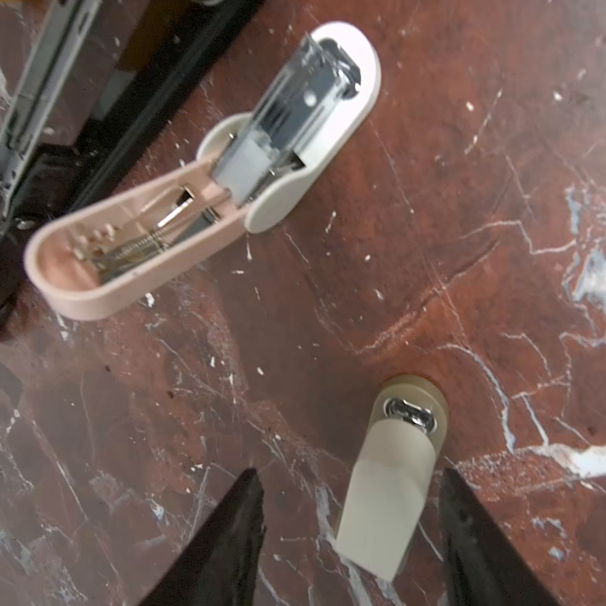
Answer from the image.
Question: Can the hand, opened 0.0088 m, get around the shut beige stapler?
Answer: No

